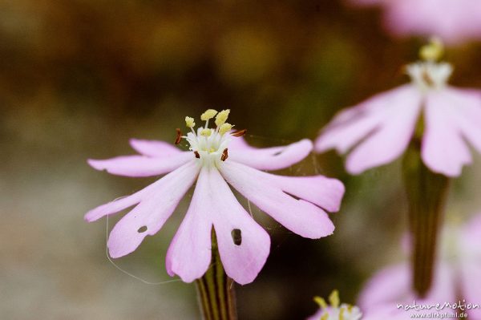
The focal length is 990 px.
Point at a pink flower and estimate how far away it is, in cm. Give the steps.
Location: (217, 198)
Opposite edges: (87, 212), (340, 198)
Size in pixels = sqrt((340 - 87)^2 + (212 - 198)^2) = 253 px
Real size ≈ 1.9 cm
Depth = focal length * real size / size in pixels = 990 * 1.9 / 253 = 7.4 cm
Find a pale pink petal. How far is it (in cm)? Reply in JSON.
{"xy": [192, 236], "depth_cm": 7.1}
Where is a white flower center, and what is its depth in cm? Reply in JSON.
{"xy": [210, 138], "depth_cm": 8.0}
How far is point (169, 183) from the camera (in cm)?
7.7
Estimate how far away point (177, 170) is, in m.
0.079
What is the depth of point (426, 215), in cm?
9.0
